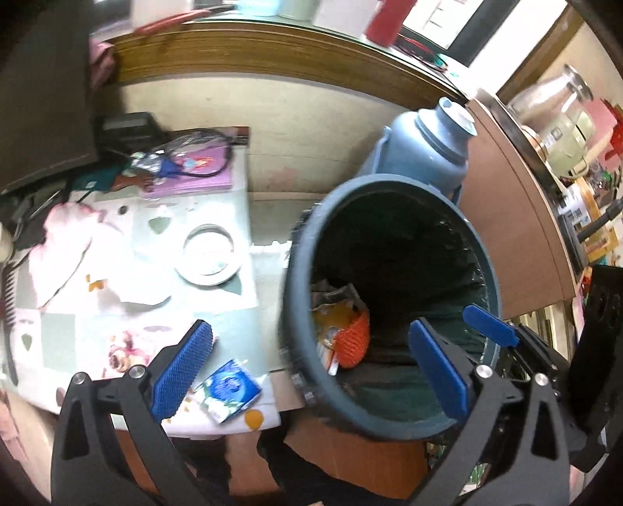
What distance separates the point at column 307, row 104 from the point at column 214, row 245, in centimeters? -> 29.8 cm
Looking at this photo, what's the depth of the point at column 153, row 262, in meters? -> 0.296 m
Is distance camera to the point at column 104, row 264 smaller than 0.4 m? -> yep
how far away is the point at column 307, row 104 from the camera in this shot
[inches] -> 15.0 in
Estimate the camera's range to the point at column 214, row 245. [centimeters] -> 33.4 cm
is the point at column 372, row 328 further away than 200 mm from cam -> yep
